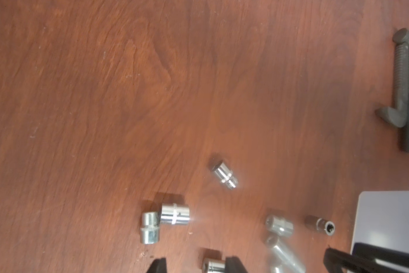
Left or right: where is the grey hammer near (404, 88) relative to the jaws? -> right
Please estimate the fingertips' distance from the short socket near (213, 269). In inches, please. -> 4.0in
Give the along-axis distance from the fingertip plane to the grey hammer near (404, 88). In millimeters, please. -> 231mm
